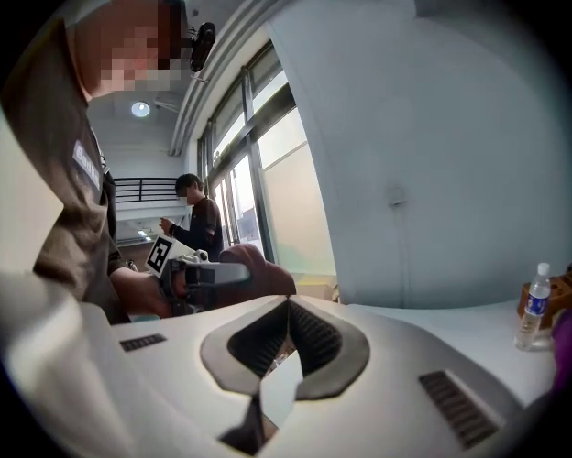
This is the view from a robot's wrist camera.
* **Euclidean distance the surface at (165, 276) to the surface at (168, 213):** 4.70 m
* **Euclidean distance the surface at (182, 170) to the surface at (177, 122):** 1.60 m
* **Euclidean distance the surface at (176, 140) to the surface at (302, 203):** 4.63 m
* **distance camera to the surface at (168, 213):** 3.41 m
* **measured depth of the surface at (176, 140):** 3.10 m
